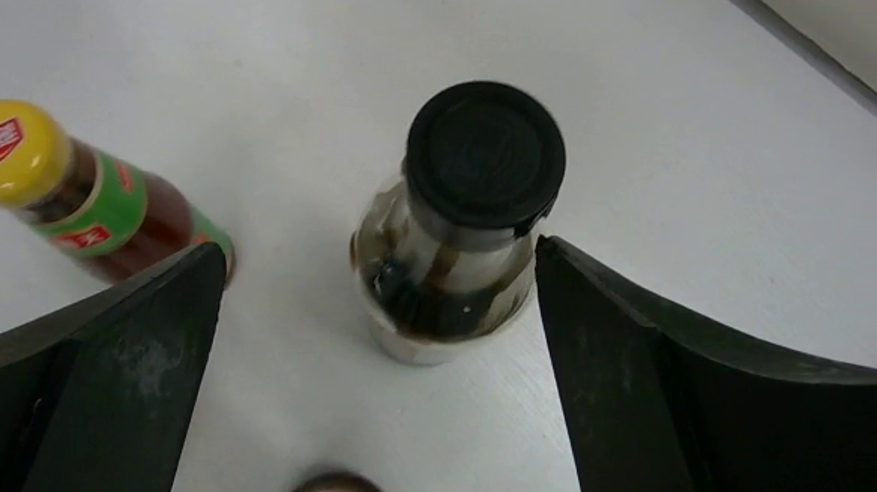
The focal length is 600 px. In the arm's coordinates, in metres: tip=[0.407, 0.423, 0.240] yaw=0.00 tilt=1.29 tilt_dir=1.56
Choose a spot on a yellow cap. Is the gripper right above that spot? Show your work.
Yellow cap: pixel (8, 155)
Going straight down, the gripper lands at: (379, 289)
Gap right in the image ≈ -0.110 m
Gap up in the image ≈ 0.033 m
Image right, in the arm's axes = (cos(yaw), sin(yaw)) = (cos(0.00), sin(0.00)) = (1.000, 0.000)
Image up, in the arm's axes = (-sin(yaw), cos(yaw)) = (0.000, 1.000)
Move = gap right × image right + gap up × image up = -0.110 × (1.000, 0.000) + 0.033 × (0.000, 1.000) = (-0.110, 0.033) m
Goal = tip + move = (0.407, 0.423) + (-0.110, 0.033) = (0.297, 0.456) m
Distance to move = √((-0.110)² + 0.033²) = 0.115 m
Lined up (within 0.02 m)? 0.115 ≥ 0.02, so no
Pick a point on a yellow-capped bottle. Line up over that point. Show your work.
Yellow-capped bottle: pixel (107, 212)
Going straight down, the gripper lands at: (379, 289)
Gap right in the image ≈ -0.099 m
Gap up in the image ≈ 0.032 m
Image right, in the arm's axes = (cos(yaw), sin(yaw)) = (cos(0.00), sin(0.00)) = (1.000, 0.000)
Image up, in the arm's axes = (-sin(yaw), cos(yaw)) = (0.000, 1.000)
Move = gap right × image right + gap up × image up = -0.099 × (1.000, 0.000) + 0.032 × (0.000, 1.000) = (-0.099, 0.032) m
Goal = tip + move = (0.407, 0.423) + (-0.099, 0.032) = (0.308, 0.455) m
Distance to move = √((-0.099)² + 0.032²) = 0.104 m
Lined up to begin with (within 0.02 m)? 0.104 ≥ 0.02, so no
